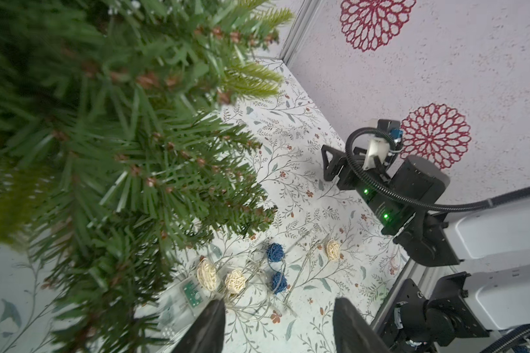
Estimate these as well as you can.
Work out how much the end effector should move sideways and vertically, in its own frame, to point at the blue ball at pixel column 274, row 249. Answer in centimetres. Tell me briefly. Go 1.6 centimetres to the left and 16.6 centimetres down.
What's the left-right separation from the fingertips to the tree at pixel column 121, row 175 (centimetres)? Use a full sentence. The left/right displacement of the tree at pixel column 121, row 175 relative to the tool tip is 7.1 centimetres to the left.
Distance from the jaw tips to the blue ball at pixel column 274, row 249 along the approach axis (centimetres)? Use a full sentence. Only counting the approach direction, the blue ball at pixel column 274, row 249 is forward of the fingertip plane by 22.0 centimetres.
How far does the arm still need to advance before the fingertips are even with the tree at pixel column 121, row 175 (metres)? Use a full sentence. Ignoring sideways offset, the tree at pixel column 121, row 175 is ahead of the fingertips along the gripper's axis by 0.025 metres.
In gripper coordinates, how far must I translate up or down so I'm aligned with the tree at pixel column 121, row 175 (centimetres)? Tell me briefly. Shift 4.9 centimetres up.
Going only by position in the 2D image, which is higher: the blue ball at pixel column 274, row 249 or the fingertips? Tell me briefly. The blue ball at pixel column 274, row 249 is higher in the 2D image.
